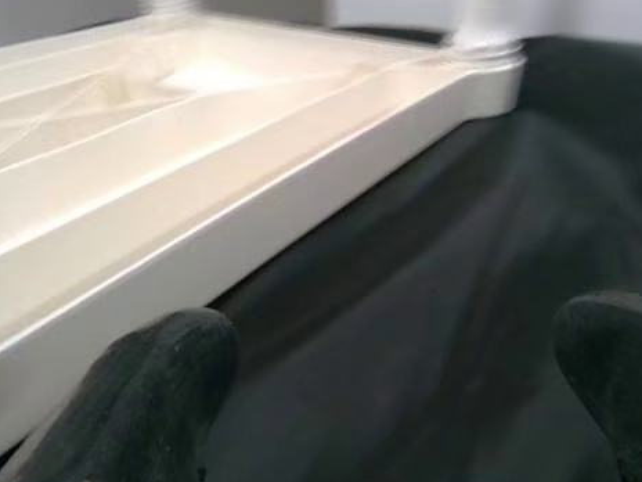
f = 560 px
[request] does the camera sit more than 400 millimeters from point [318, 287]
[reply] Nope
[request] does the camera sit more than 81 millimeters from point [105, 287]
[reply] Yep
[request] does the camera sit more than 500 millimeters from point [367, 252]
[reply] Nope
